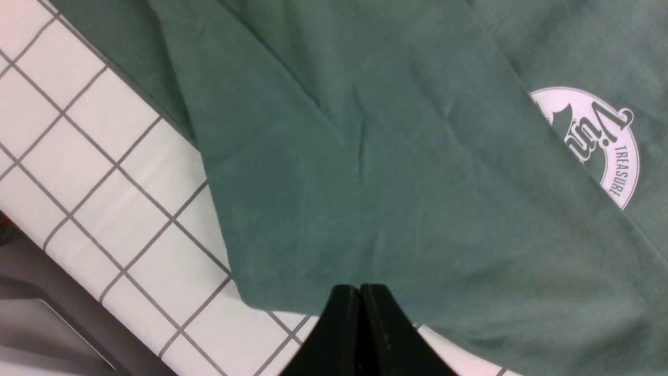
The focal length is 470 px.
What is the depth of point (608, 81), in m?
0.268
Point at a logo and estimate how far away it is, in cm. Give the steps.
Position in the image: (600, 140)
Edges: (573, 154), (629, 109)
Apparent span = sqrt((629 - 573)**2 + (154 - 109)**2) = 72 px
Physical span ~ 4.0 cm
Depth = focal length * physical span / apparent span = 470 * 4.0 / 72 = 26.1 cm
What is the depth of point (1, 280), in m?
0.460
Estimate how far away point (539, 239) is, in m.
0.259
